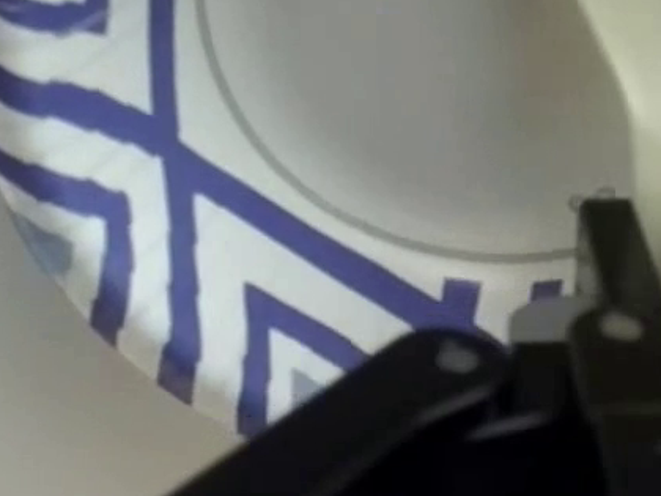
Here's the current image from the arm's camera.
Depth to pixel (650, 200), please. 15.8 cm
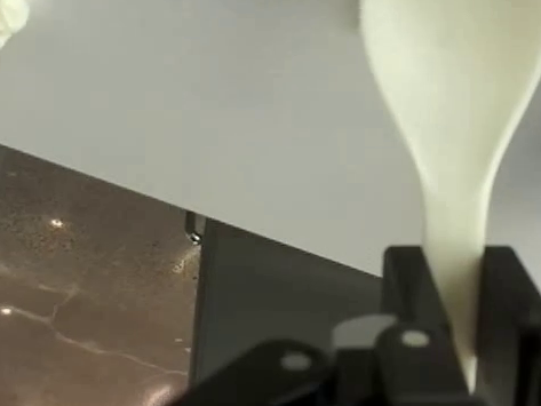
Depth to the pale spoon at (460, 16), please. 16.0 cm
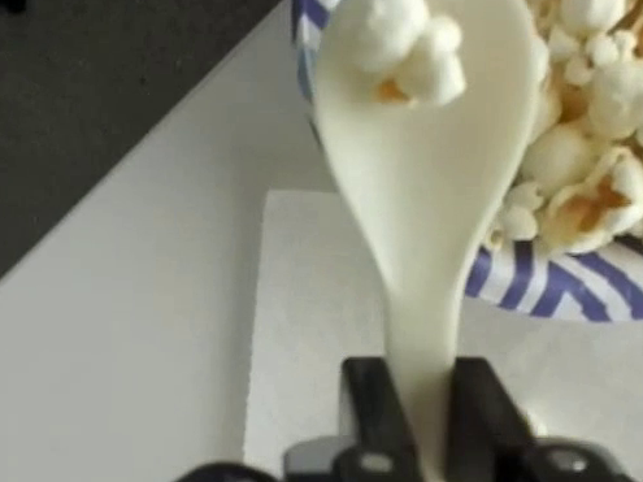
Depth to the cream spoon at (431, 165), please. 16.4 cm
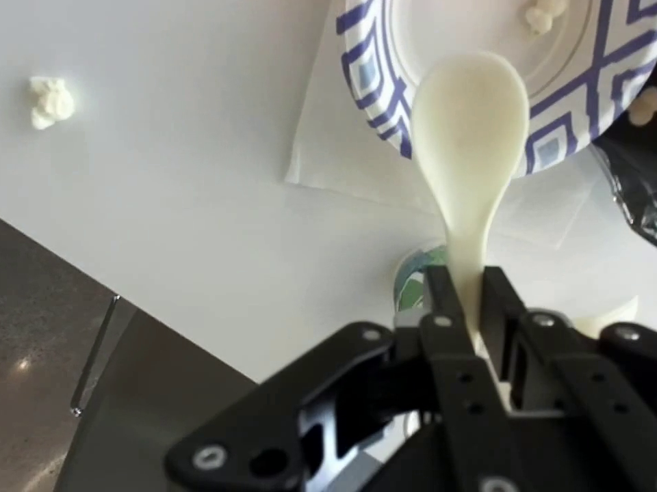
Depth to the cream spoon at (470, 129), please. 15.6 cm
